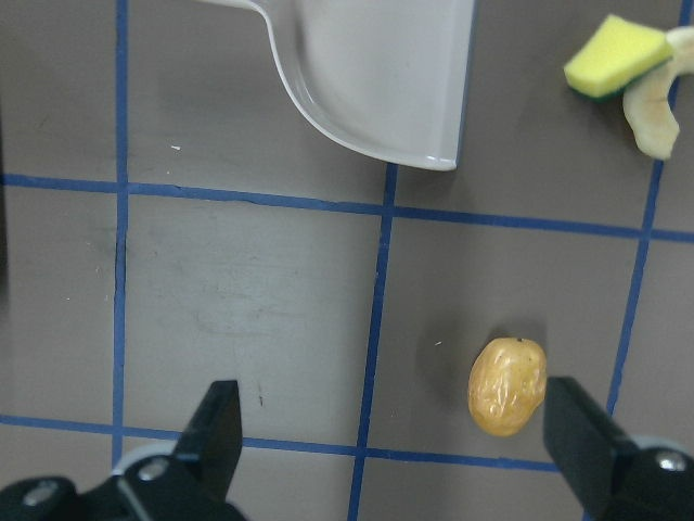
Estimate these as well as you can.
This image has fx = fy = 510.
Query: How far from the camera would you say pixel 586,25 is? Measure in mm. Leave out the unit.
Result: 438
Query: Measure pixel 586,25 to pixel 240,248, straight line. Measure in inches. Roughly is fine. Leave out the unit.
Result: 14
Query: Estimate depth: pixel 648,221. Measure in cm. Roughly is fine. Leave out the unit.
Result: 47
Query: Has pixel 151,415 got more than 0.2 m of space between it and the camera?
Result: Yes.
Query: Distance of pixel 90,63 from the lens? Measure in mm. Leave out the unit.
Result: 436
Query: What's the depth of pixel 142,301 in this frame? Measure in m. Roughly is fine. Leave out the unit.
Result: 0.47
